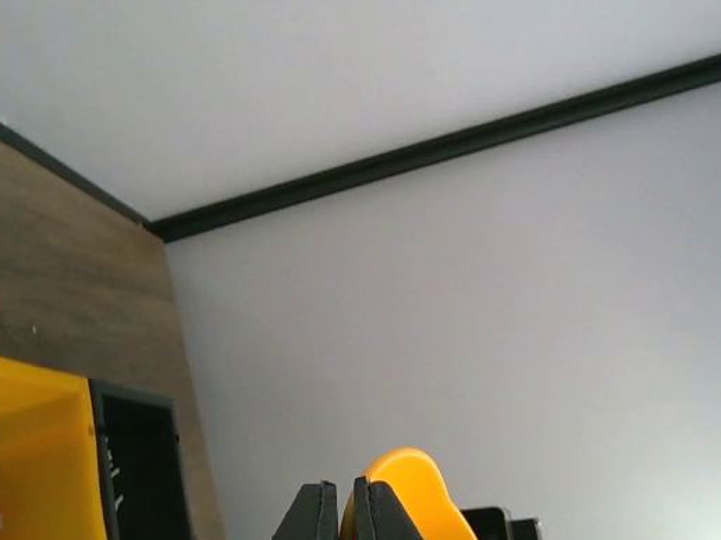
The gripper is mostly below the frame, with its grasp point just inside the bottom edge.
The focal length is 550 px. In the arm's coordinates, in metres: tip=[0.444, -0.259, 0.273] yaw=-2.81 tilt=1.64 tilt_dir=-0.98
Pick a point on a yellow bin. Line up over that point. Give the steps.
Yellow bin: pixel (28, 412)
Spot straight below the gripper: left of the picture
Error right in the picture ≈ 0.005 m
Error up in the picture ≈ 0.235 m
Picture right, in the arm's axes = (cos(yaw), sin(yaw)) = (cos(-2.81), sin(-2.81)) = (-0.946, -0.326)
Picture up, in the arm's axes = (-sin(yaw), cos(yaw)) = (0.326, -0.946)
Move = error right × picture right + error up × picture up = 0.005 × (-0.946, -0.326) + 0.235 × (0.326, -0.946) = (0.072, -0.224) m
Target = tip + move = (0.444, -0.259) + (0.072, -0.224) = (0.516, -0.483) m
Distance to move = √(0.072² + (-0.224)²) = 0.235 m
Already lined up (within 0.02 m)? 0.235 ≥ 0.02, so no
